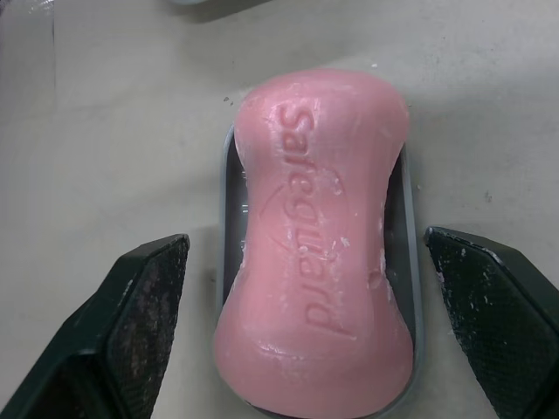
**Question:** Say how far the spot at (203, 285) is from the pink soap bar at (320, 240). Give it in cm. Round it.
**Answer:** Best guess: 4 cm.

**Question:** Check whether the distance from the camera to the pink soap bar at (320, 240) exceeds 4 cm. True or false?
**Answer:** true

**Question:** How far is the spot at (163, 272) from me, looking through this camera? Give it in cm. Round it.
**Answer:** That's 8 cm.

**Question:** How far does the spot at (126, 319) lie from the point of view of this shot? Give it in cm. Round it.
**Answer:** Looks like 6 cm.

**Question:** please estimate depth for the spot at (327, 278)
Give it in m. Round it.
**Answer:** 0.07 m or so.

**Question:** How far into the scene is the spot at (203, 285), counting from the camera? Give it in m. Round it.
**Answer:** About 0.10 m from the camera.

